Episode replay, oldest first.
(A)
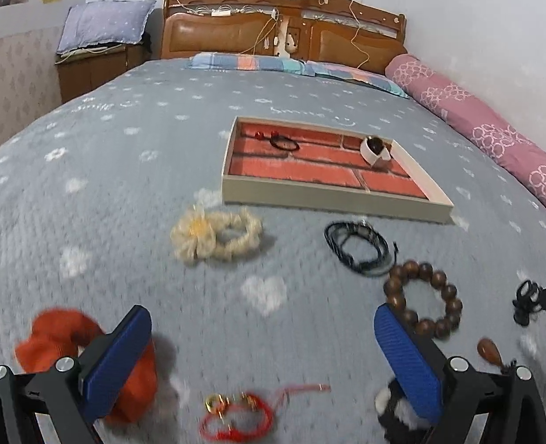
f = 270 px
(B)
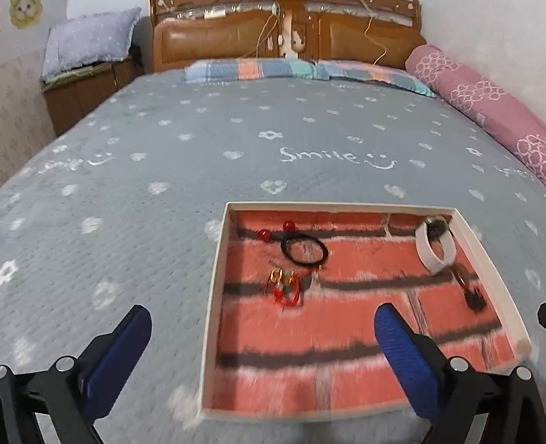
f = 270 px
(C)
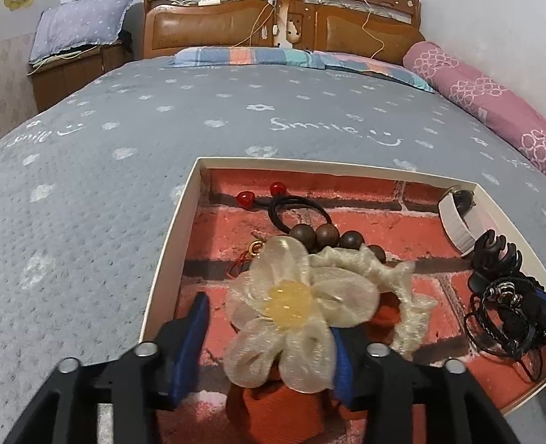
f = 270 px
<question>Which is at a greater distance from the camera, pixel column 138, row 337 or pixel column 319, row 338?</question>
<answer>Pixel column 138, row 337.</answer>
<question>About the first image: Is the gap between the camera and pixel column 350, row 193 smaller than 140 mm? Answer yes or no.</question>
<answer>No.</answer>
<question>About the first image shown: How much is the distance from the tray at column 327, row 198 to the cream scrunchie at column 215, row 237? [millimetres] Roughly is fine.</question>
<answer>146 mm.</answer>
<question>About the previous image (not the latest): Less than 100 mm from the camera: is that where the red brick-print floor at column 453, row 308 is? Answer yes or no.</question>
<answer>No.</answer>
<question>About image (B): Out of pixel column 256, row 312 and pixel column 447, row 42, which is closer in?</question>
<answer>Pixel column 256, row 312.</answer>
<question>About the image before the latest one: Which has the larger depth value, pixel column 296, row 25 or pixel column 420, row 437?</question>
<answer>Pixel column 296, row 25.</answer>
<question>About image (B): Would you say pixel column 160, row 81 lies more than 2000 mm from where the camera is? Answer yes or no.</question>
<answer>No.</answer>
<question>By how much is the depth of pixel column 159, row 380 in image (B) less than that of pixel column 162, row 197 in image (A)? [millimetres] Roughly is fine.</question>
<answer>125 mm.</answer>
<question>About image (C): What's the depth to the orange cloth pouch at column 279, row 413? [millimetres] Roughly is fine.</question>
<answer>81 mm.</answer>
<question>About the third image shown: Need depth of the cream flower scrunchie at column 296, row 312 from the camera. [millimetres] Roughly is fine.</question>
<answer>94 mm.</answer>
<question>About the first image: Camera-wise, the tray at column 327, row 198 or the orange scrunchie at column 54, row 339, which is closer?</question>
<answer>The orange scrunchie.</answer>
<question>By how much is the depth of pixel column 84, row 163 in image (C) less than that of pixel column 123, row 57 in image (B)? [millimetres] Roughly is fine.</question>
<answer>864 mm.</answer>
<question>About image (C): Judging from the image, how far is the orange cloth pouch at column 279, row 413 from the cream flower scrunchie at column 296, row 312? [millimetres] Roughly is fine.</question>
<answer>40 mm.</answer>
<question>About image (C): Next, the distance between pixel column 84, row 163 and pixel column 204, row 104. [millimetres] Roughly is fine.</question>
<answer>289 mm.</answer>
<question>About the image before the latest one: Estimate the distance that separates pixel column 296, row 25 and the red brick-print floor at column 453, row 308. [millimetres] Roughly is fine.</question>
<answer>1662 mm.</answer>
